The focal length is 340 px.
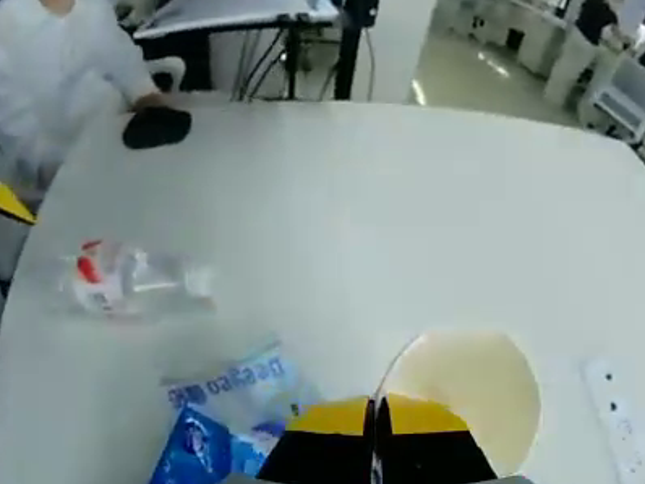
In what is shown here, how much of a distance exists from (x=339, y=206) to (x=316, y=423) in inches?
10.97

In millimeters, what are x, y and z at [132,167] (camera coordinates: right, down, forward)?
(-239, -90, 372)

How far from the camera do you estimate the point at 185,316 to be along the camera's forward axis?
0.263m

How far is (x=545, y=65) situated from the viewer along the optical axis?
2.816 metres

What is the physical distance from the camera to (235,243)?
31.4 cm

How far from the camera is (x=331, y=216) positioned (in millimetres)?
344

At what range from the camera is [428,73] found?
2.463 m

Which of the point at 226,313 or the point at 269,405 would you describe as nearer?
the point at 269,405

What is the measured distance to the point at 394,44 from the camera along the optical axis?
166.1 cm

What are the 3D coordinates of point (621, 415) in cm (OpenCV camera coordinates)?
(28.8, 17.6, 20.8)

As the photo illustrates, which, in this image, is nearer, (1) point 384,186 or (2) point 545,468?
(2) point 545,468

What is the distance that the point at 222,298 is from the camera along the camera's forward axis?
0.907 ft

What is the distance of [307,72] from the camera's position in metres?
2.165

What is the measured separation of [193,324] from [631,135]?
287.7 centimetres

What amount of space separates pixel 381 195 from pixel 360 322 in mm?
156

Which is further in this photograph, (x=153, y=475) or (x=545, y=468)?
(x=545, y=468)

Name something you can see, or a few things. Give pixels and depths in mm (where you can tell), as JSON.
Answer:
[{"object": "white power strip", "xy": [631, 467]}, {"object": "black mouse", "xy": [158, 123], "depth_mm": 398}]

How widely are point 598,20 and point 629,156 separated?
276.6 centimetres
